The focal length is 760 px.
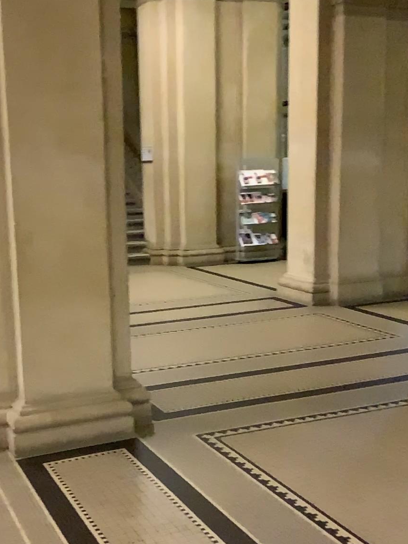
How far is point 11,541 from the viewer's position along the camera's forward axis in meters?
3.18

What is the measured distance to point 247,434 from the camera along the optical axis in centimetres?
445

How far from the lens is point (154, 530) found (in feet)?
10.8

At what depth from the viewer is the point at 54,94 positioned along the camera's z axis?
13.5 ft

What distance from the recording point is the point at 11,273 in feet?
13.9

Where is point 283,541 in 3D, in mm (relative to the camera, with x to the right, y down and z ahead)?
(331, 1133, 3204)

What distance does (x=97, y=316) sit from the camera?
171 inches

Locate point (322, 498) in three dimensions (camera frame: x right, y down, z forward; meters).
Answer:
(0.55, 1.07, 3.60)

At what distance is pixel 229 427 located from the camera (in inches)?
180

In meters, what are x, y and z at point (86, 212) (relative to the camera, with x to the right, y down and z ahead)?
(-0.66, -0.34, 4.27)

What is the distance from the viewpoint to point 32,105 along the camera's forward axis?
407 centimetres

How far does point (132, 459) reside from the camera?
4114mm
